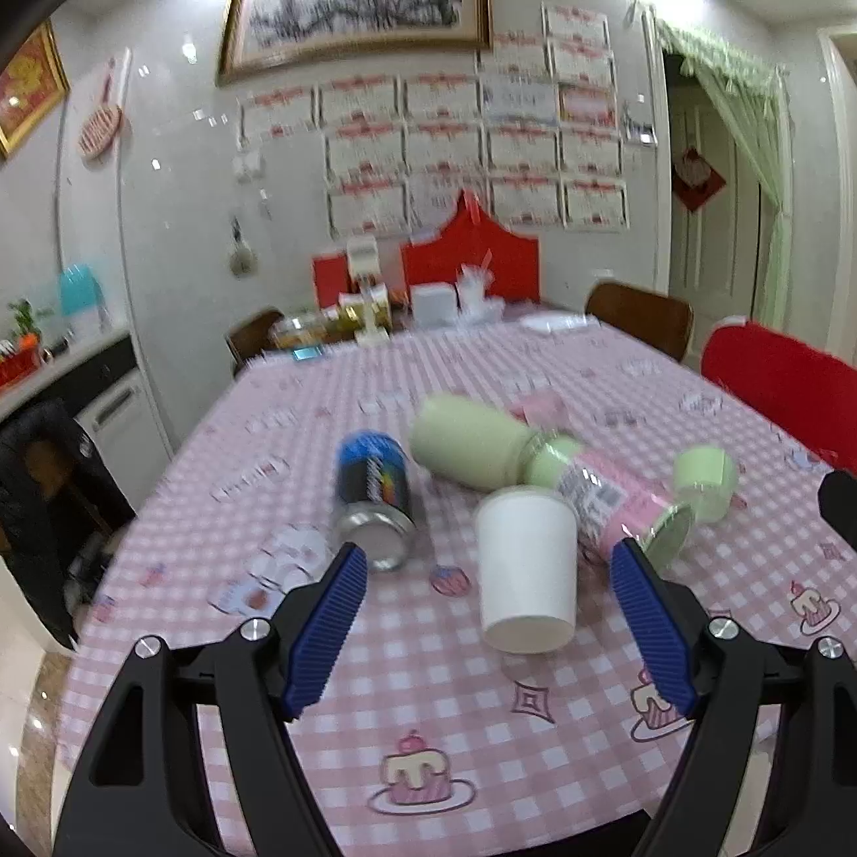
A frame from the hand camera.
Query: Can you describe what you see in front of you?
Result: A gripper with blue pads reaches over a table with a pink checked cloth, where a white cup, a dark can and some green containers sit, with certificates covering the wall behind.
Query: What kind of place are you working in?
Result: You are in a room that looks like a home dining area, with chairs around a table and framed art on the wall.
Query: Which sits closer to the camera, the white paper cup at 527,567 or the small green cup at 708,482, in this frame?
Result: white paper cup
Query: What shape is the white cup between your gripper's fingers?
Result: It is a slightly tapered cylinder.
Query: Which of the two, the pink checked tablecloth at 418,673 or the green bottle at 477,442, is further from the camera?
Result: green bottle
